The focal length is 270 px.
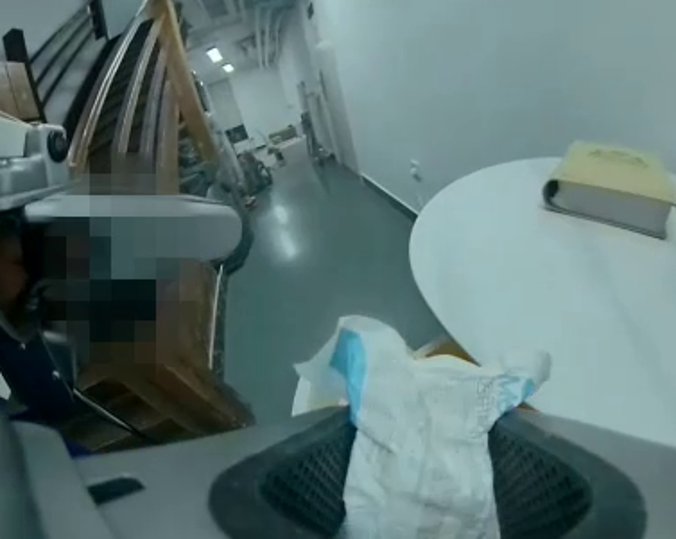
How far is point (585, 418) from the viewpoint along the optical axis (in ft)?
0.35

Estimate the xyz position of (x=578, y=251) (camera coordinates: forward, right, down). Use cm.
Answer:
(20.4, 24.0, -2.1)

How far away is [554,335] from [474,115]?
3.193ft

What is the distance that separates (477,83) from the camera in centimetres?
73.8

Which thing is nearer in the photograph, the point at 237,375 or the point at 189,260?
the point at 189,260

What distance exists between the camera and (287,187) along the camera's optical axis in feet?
10.68

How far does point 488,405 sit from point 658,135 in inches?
26.72

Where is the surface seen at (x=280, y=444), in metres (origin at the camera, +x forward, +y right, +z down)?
(0.076, -0.020, 0.052)

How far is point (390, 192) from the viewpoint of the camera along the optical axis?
82.17 inches

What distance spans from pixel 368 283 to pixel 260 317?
61.7 centimetres

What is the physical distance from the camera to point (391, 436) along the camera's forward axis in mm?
82

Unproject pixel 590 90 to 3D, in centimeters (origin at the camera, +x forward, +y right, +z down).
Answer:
(37.7, 54.2, -43.6)

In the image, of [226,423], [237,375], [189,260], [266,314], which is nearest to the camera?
[189,260]

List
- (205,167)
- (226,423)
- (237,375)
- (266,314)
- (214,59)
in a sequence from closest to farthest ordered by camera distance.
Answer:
(226,423) → (237,375) → (266,314) → (205,167) → (214,59)

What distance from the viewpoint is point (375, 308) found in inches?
51.82

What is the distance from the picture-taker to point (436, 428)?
0.08 metres

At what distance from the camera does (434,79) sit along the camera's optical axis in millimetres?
960

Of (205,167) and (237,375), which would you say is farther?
(205,167)

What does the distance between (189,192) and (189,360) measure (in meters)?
1.18

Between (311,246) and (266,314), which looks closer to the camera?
(266,314)

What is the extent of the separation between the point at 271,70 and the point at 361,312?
14.553ft

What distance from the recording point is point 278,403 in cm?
107.4

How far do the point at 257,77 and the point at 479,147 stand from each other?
14.628 feet
